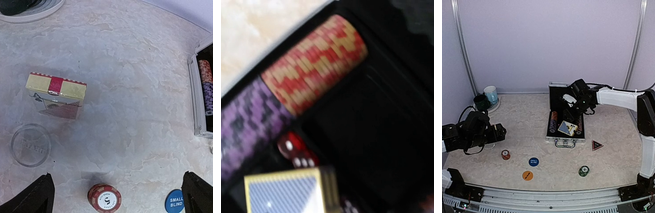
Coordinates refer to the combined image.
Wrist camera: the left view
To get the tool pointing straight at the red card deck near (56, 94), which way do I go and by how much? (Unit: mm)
62 millimeters to the left / 31 millimeters up
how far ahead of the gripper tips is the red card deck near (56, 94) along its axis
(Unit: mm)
81 millimeters
